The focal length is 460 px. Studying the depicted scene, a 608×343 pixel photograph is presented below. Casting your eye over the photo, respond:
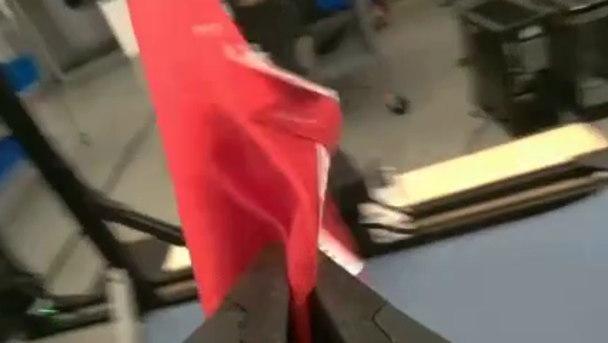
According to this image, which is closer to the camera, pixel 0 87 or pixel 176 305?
pixel 0 87

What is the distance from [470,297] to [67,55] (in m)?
4.983

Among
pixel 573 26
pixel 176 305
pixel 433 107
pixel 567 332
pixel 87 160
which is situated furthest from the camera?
pixel 87 160

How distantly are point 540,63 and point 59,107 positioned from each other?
13.846ft

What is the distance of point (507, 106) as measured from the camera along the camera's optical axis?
7.482 ft

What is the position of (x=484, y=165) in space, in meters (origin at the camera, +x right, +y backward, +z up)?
(0.281, -0.774, 0.009)

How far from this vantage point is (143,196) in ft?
9.990

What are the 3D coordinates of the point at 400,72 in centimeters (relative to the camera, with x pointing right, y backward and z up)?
(64.6, -332.0, 67.7)

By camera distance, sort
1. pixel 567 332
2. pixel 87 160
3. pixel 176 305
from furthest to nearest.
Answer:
pixel 87 160 > pixel 176 305 > pixel 567 332

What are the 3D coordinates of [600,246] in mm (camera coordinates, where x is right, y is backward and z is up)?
(340, -580, -87)

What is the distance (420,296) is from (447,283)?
38 mm

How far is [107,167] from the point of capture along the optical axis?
12.012ft

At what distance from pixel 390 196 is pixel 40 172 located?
0.527m

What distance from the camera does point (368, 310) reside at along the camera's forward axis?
7.4 cm

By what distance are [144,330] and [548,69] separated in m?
2.047

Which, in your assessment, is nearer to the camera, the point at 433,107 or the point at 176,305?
the point at 176,305

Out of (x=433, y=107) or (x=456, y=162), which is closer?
(x=456, y=162)

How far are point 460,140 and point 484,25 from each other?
54.9 cm

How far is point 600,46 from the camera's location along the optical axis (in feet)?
6.520

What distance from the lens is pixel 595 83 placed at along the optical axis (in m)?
2.071

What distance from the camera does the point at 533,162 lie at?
0.740 meters

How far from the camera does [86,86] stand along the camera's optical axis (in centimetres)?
490.7

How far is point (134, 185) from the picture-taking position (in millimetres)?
3231
